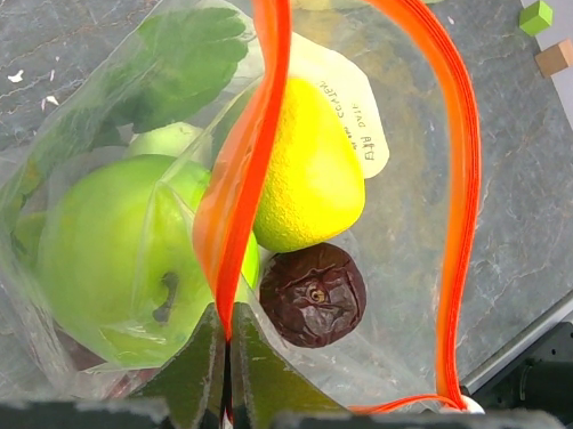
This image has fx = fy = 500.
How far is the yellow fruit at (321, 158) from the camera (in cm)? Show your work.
Real span ≈ 6.0 cm
Edges: (301, 248), (333, 109)
Apparent span = √((333 − 301)² + (248 − 109)²) = 143 px
Distance from the camera = focal length × real span / apparent span = 500 × 6.0 / 143 = 21.0 cm
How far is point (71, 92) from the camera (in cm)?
32.8
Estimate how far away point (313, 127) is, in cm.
19.8
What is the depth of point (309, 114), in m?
0.198
